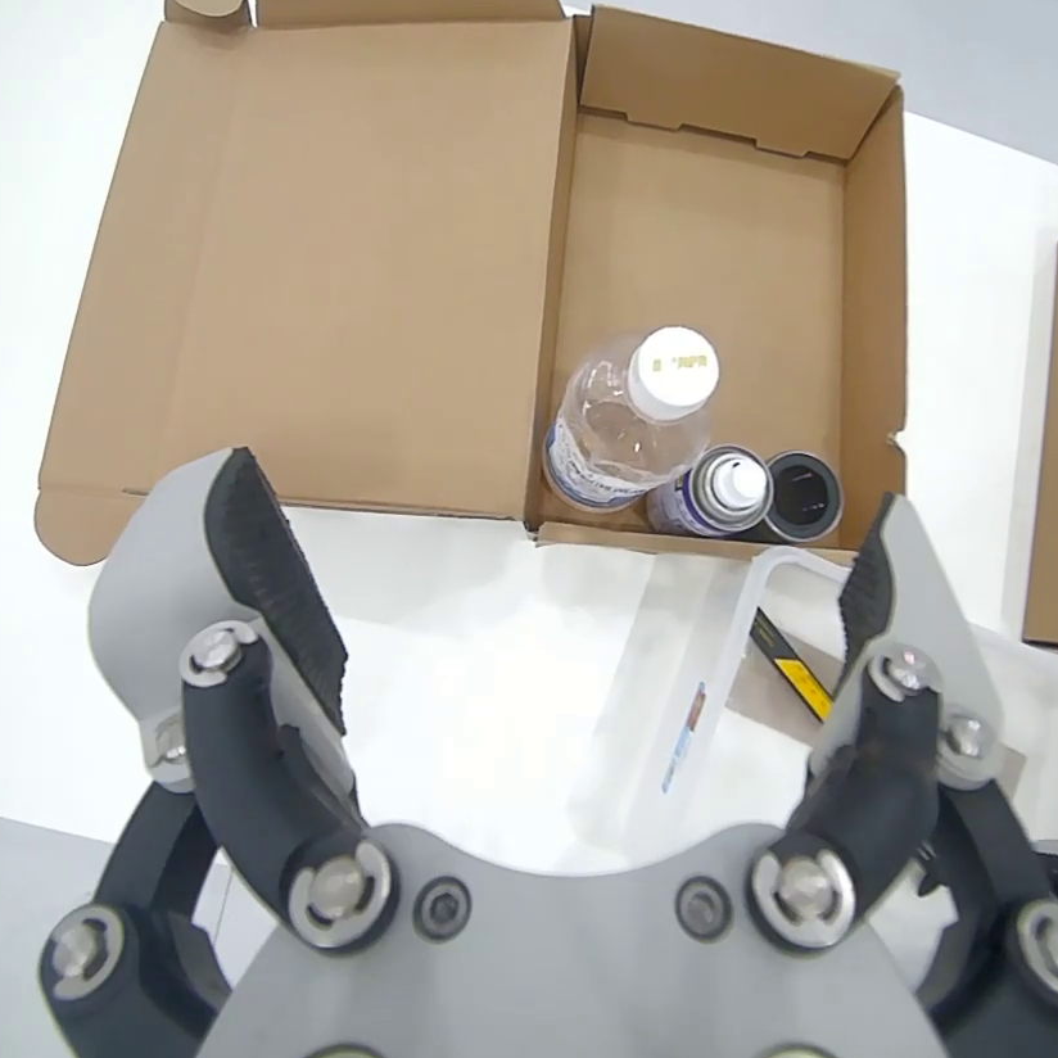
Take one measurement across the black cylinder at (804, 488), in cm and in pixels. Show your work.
Actual span ≈ 5.0 cm
Endpoints: (793, 543), (811, 455)
Span in pixels = √((811 − 793)² + (543 − 455)²) = 90 px
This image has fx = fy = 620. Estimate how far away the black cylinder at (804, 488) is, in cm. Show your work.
Depth = focal length × actual span / span in pixels = 620 × 5.0 / 90 = 34.4 cm
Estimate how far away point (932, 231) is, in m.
0.46
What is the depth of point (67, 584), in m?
0.34
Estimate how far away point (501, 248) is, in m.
0.34
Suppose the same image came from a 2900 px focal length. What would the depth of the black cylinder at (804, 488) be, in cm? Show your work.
Depth = focal length × actual span / span in pixels = 2900 × 5.0 / 90 = 161.1 cm
